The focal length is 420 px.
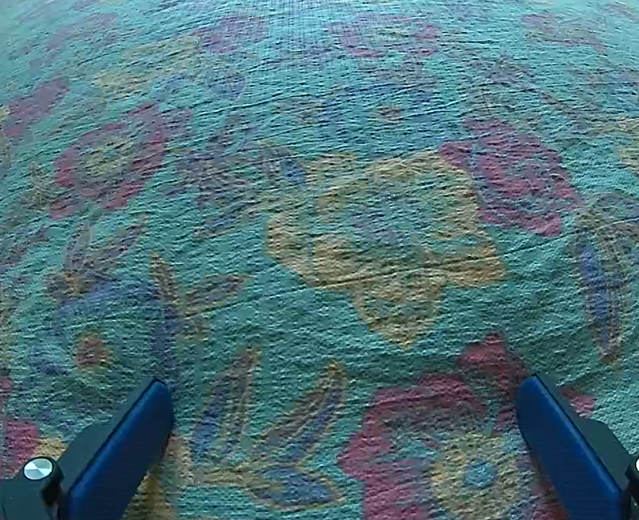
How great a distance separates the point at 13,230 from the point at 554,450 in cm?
19.6

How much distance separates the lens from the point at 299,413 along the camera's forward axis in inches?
3.74

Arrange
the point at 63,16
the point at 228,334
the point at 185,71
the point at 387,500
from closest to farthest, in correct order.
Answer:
the point at 387,500 < the point at 228,334 < the point at 185,71 < the point at 63,16

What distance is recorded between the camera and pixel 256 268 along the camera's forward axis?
0.12 m

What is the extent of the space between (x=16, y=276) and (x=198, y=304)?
0.08m

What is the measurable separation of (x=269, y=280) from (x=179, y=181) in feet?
0.19

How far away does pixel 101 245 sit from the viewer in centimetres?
13.0

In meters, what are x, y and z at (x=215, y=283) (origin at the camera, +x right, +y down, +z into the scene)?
(-0.030, 0.007, 0.119)

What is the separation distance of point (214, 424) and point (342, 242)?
64mm

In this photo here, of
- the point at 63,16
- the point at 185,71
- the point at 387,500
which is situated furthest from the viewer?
the point at 63,16

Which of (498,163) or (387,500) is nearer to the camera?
(387,500)

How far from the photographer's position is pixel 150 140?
0.536ft

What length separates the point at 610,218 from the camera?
12.7 cm

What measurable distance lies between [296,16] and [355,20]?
39 millimetres

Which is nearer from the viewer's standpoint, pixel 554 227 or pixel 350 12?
pixel 554 227

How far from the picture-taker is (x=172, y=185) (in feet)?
0.47

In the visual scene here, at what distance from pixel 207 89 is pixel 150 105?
0.03 metres

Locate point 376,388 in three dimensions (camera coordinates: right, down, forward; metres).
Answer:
(0.014, 0.031, 0.098)

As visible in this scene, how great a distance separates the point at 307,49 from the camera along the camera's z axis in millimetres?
207

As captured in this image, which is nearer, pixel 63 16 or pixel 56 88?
pixel 56 88

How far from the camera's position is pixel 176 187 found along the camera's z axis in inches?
5.67

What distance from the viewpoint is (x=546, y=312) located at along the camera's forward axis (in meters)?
0.11

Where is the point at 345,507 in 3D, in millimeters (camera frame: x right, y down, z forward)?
(5, 55, 81)
